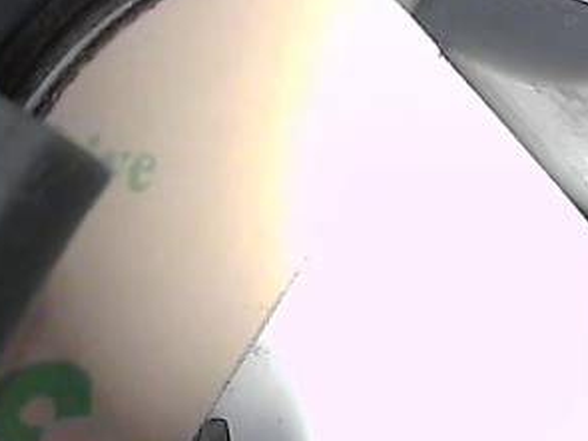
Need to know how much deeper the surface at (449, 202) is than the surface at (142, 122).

approximately 0.031 m

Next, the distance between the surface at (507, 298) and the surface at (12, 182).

approximately 0.077 m

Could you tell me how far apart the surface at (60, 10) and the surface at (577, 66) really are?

approximately 0.042 m

